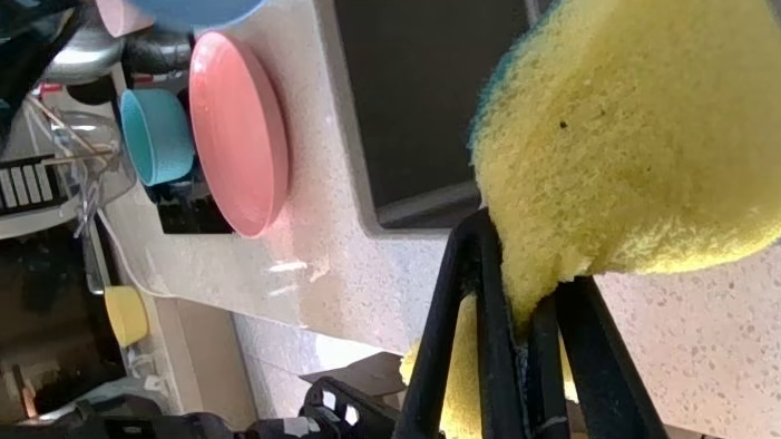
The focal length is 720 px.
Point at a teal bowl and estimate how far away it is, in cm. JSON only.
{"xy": [154, 116], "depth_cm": 83.2}
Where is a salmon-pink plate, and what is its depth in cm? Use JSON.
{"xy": [238, 124], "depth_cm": 70.7}
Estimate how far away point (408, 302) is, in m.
0.56
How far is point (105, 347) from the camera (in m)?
1.50
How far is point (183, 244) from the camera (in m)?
1.05
